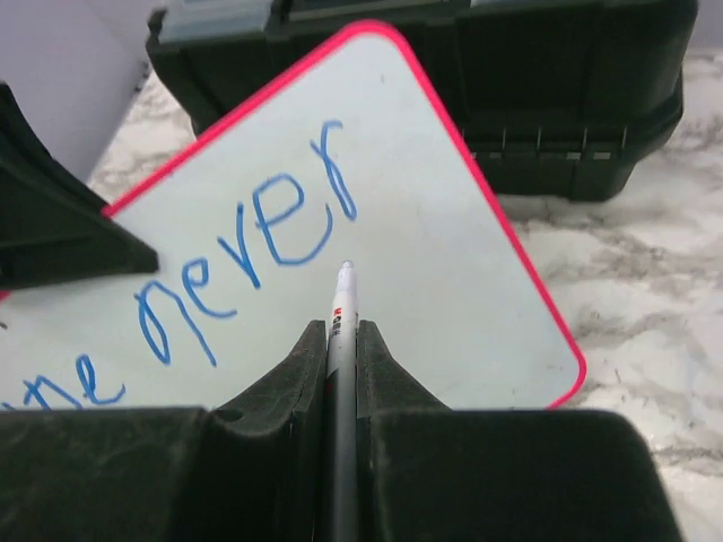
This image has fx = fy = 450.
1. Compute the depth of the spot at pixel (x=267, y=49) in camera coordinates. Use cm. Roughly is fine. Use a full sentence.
The z-distance from the camera to the spot at pixel (x=267, y=49) is 33 centimetres.
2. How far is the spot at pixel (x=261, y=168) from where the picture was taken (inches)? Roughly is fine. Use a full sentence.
The estimated depth of the spot at pixel (x=261, y=168) from the camera is 10 inches.
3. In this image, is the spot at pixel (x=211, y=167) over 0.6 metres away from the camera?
No
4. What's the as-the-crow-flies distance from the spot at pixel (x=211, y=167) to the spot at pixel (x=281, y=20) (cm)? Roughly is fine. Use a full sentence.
The direct distance between the spot at pixel (x=211, y=167) and the spot at pixel (x=281, y=20) works out to 15 centimetres.
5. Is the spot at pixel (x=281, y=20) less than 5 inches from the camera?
No
